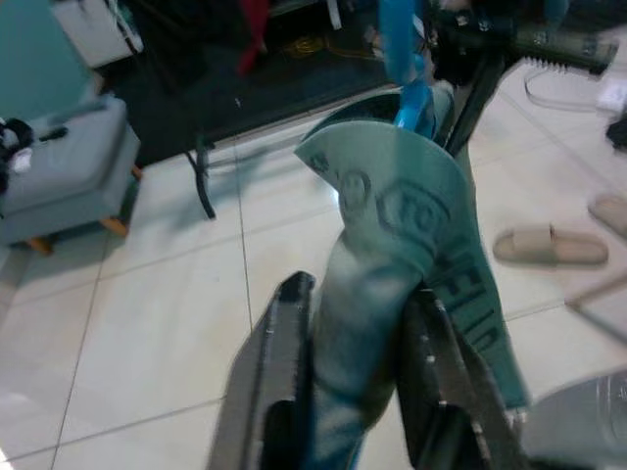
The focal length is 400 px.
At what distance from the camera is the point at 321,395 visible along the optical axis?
2.99 inches

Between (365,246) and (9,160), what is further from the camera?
(9,160)

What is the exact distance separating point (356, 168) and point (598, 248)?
47.03 inches

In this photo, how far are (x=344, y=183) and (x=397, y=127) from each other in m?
0.017

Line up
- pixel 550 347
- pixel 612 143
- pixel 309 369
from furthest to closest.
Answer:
1. pixel 612 143
2. pixel 550 347
3. pixel 309 369

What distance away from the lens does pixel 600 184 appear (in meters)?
1.174

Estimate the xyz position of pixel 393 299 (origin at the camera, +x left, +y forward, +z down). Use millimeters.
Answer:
(-14, 77, 13)

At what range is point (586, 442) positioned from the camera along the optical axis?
0.365 meters

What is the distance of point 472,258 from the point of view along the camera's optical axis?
0.361 feet

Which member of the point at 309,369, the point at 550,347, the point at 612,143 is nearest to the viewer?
the point at 309,369

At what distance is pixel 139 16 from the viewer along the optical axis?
1036mm

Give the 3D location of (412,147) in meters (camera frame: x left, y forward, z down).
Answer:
(-0.018, 0.074, -0.016)

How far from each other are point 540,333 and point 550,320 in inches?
1.71

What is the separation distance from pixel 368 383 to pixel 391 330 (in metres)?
0.011

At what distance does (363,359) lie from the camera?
0.077 metres

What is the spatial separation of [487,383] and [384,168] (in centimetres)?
4.2

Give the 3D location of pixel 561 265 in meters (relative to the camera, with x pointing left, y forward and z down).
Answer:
(-0.632, 1.034, 0.084)

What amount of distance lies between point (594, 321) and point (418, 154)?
1.080 meters

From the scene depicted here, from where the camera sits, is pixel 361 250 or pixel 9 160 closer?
pixel 361 250

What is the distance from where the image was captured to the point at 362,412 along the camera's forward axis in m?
0.080

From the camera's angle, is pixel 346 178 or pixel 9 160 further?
pixel 9 160

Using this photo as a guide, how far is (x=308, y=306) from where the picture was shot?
80mm

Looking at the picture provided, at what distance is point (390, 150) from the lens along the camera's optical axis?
7.6 centimetres
